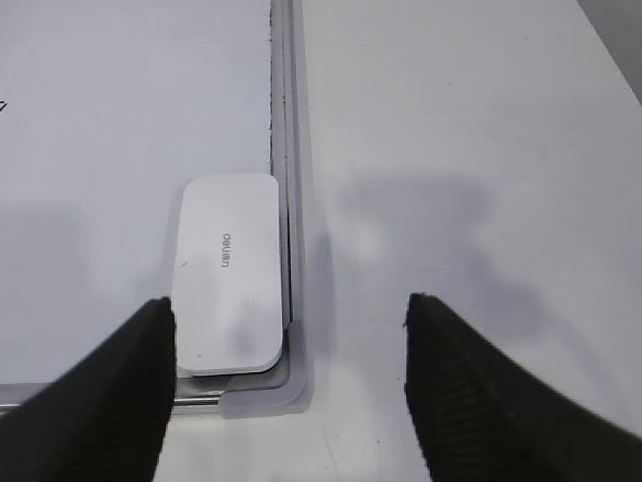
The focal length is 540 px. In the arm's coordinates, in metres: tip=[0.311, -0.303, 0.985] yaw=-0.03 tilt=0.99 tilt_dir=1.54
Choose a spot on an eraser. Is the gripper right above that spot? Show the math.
Eraser: at (229, 272)
Going straight down, the gripper lands at: (281, 464)
Offset right in the image ≈ -0.029 m
Offset up in the image ≈ 0.094 m
Image right, in the arm's axes = (cos(yaw), sin(yaw)) = (cos(-0.03), sin(-0.03)) = (1.000, -0.030)
Image up, in the arm's axes = (-sin(yaw), cos(yaw)) = (0.030, 1.000)
Move = offset right × image right + offset up × image up = -0.029 × (1.000, -0.030) + 0.094 × (0.030, 1.000) = (-0.026, 0.095) m
Goal = tip + move = (0.311, -0.303) + (-0.026, 0.095) = (0.285, -0.208) m
Distance to move = √((-0.026)² + 0.095²) = 0.098 m
Lined up (within 0.02 m)? 0.098 ≥ 0.02, so no
